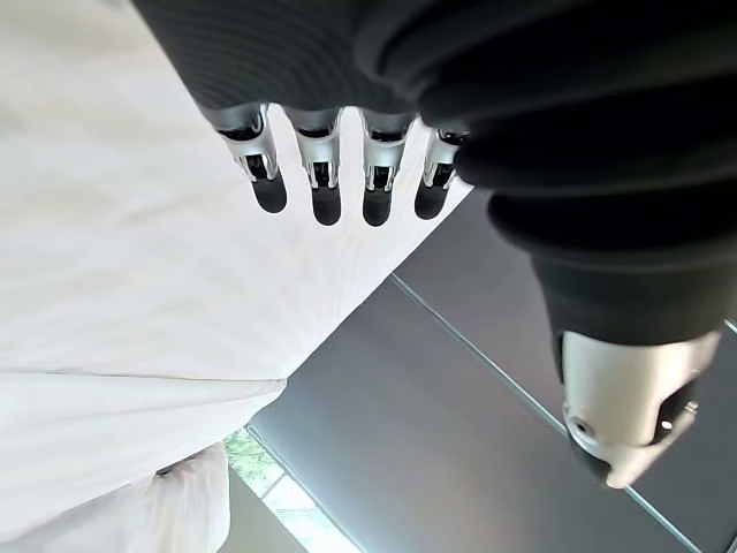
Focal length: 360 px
Input: Is pixel (530,377) at less than 1 m from the camera?
Options: No | Yes
Output: No
Input: Tell me the distance between the camera and pixel (431,472).
Options: 0.78 m | 1.45 m
Output: 1.45 m
Input: distance from camera to pixel (349,362)?
Options: 1.51 m | 2.79 m
Output: 1.51 m
Input: Depth estimate for pixel (507,431), please.
Options: 2.41 m | 0.87 m | 4.01 m | 1.45 m
Output: 1.45 m
